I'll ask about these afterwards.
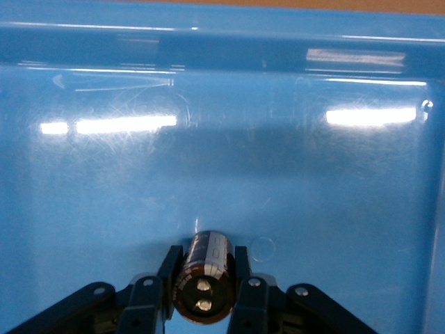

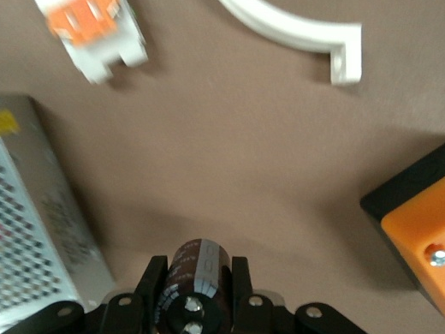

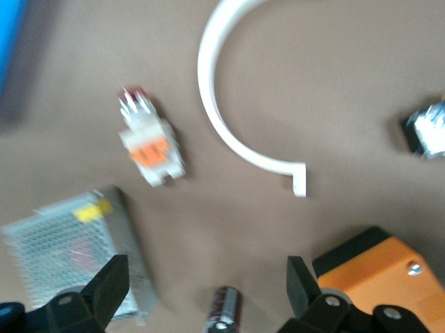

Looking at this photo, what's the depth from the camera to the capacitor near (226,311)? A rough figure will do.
231 millimeters
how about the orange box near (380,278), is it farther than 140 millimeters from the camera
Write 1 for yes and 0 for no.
1
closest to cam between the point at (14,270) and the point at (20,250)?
the point at (20,250)
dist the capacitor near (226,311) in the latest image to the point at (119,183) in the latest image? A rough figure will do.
156 millimeters
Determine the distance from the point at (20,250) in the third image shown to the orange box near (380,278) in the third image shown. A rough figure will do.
304 millimeters
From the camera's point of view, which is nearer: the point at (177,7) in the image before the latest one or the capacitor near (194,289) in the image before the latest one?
the capacitor near (194,289) in the image before the latest one
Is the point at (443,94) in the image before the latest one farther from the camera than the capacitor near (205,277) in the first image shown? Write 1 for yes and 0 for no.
1
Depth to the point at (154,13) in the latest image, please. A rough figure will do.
242 millimeters
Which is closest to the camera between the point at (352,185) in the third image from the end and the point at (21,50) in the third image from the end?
the point at (21,50) in the third image from the end
